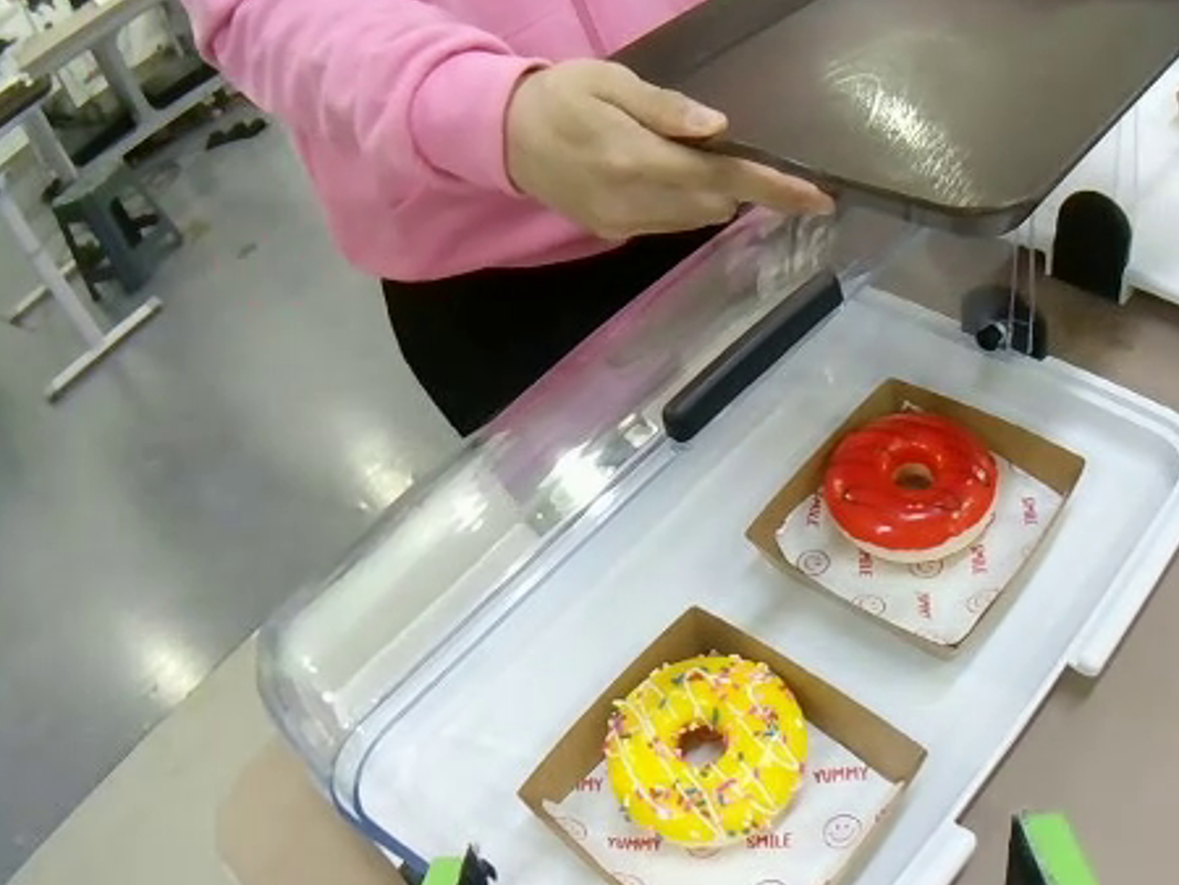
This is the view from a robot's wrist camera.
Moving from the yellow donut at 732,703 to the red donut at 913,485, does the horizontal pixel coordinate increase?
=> yes
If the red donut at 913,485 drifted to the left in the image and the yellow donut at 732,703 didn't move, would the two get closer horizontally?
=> yes
